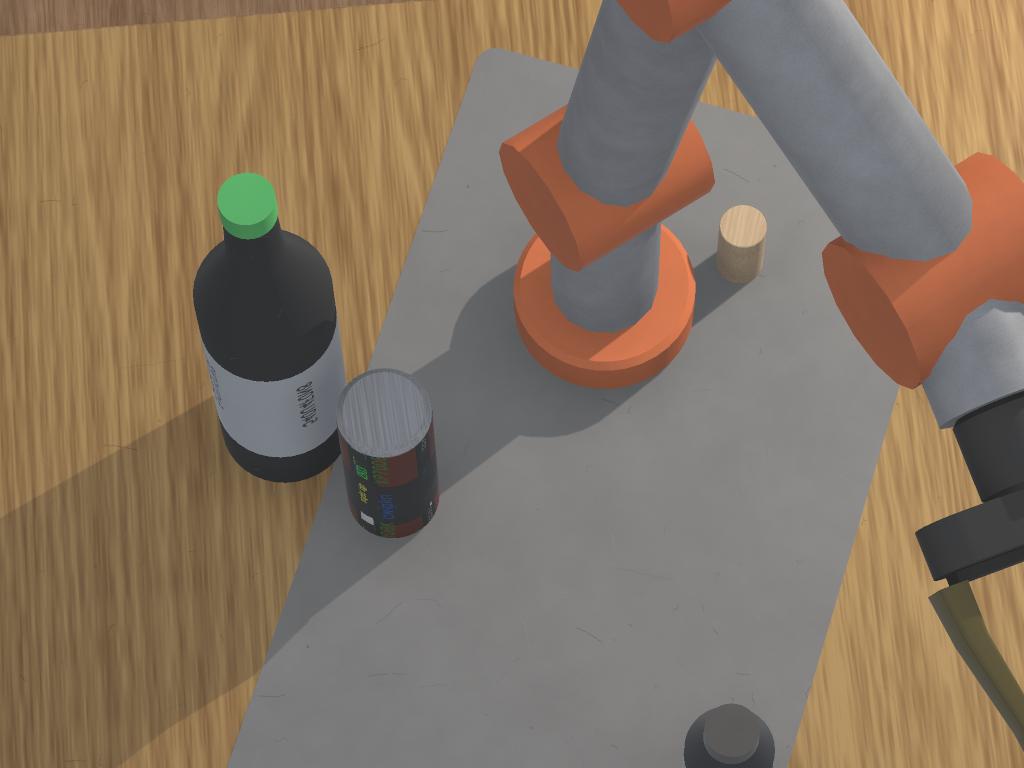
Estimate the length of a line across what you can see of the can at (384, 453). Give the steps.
Actual size ≈ 5.2 cm
Edge pixels: (342, 460), (434, 446)
Size in the image = sqrt((434 - 342)^2 + (460 - 446)^2) = 93 px
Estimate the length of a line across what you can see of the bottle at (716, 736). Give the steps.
Actual size ≈ 4.7 cm
Edge pixels: (686, 736), (772, 736)
Size in the image = 772 - 686 = 86 px
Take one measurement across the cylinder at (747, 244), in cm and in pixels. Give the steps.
Actual size ≈ 2.7 cm
Edge pixels: (718, 242), (764, 246)
Size in the image = sqrt((764 - 718)^2 + (246 - 242)^2) = 46 px
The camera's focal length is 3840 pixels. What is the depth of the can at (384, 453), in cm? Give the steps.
Distance = focal length * actual size / size in the image = 3840 * 5.2 / 93 = 214.7 cm
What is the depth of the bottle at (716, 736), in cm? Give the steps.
Distance = focal length * actual size / size in the image = 3840 * 4.7 / 86 = 209.9 cm
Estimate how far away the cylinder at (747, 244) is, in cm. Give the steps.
Distance = focal length * actual size / size in the image = 3840 * 2.7 / 46 = 225.4 cm
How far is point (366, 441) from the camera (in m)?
2.100
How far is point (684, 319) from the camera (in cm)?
223.6
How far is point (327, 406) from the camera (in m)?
2.165
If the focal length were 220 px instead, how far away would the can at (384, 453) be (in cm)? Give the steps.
Distance = focal length * actual size / size in the image = 220 * 5.2 / 93 = 12.3 cm
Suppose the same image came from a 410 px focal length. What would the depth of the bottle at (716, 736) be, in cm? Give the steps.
Distance = focal length * actual size / size in the image = 410 * 4.7 / 86 = 22.4 cm
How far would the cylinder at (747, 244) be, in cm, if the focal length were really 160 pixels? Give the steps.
Distance = focal length * actual size / size in the image = 160 * 2.7 / 46 = 9.4 cm
